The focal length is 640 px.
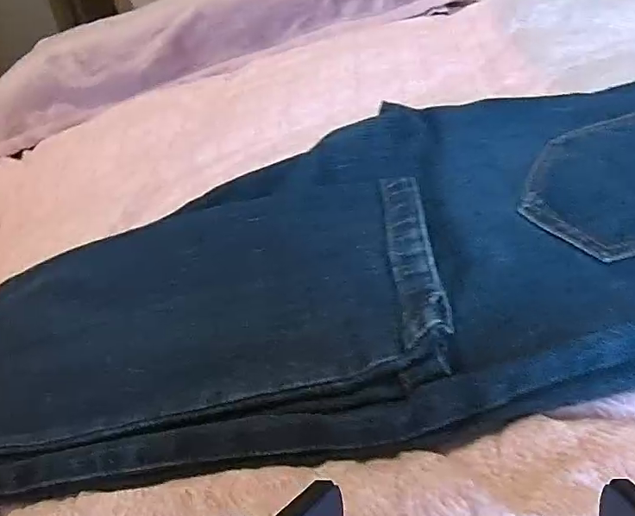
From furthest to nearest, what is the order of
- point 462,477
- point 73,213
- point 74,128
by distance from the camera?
point 74,128 → point 73,213 → point 462,477

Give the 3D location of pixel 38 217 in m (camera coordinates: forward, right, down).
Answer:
(0.610, -0.285, -0.046)

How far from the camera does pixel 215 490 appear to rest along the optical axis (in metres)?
0.220

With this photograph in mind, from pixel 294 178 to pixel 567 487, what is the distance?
231 mm

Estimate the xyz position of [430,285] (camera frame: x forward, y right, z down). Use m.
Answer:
(0.264, 0.047, 0.011)

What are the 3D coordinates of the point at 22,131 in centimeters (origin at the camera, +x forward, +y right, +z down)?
(82.7, -41.9, -18.2)

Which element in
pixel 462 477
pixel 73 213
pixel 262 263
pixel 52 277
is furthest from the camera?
pixel 73 213

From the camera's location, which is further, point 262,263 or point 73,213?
point 73,213

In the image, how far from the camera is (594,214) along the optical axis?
0.271 meters

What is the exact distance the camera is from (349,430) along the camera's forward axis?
224 mm

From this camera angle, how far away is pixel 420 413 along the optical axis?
8.68 inches

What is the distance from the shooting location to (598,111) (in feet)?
1.138

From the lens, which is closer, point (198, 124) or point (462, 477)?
point (462, 477)

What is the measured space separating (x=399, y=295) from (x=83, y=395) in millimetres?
148

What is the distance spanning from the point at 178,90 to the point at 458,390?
65.3 cm

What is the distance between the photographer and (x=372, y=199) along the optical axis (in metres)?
0.325

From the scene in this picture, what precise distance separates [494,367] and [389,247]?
3.42 inches

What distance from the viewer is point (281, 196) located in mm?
346

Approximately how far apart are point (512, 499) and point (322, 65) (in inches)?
22.75

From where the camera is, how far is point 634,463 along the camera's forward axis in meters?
0.183

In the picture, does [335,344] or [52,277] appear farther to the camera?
[52,277]

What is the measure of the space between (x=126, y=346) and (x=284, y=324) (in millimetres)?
80

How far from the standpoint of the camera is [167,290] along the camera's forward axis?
0.314 metres
